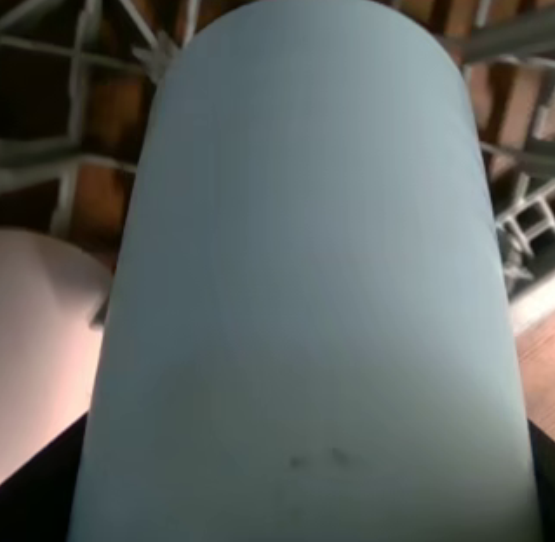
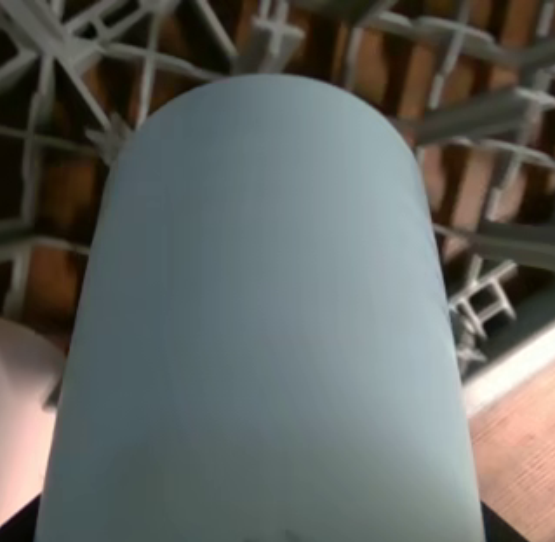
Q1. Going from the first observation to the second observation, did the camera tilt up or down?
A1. Up

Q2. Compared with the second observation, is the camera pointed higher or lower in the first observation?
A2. Lower

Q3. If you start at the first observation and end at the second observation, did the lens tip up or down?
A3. Up

